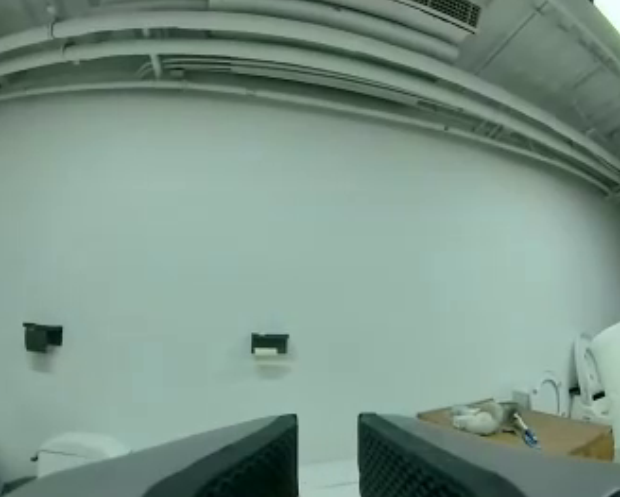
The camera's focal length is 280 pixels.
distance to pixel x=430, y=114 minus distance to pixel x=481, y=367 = 0.40 m
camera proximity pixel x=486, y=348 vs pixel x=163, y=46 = Pixel x=163, y=46
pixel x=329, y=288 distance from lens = 1.55 m
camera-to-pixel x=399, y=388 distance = 1.49 m
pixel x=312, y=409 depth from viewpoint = 1.37 m
